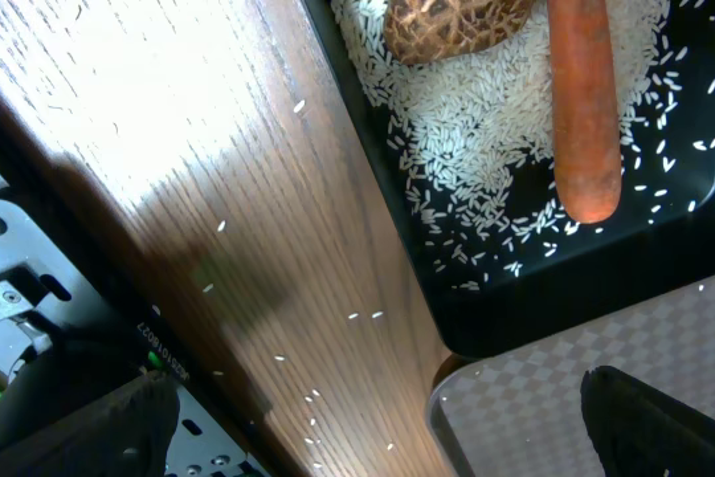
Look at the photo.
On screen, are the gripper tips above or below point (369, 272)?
Below.
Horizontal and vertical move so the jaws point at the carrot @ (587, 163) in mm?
Right: 92 mm, up: 19 mm.
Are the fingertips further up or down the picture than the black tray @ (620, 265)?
Down.
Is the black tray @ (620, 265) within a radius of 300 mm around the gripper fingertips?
Yep.
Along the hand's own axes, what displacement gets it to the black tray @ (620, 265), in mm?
Right: 137 mm, down: 49 mm, forward: 142 mm.
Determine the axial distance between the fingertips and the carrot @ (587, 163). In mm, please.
Approximately 115 mm.
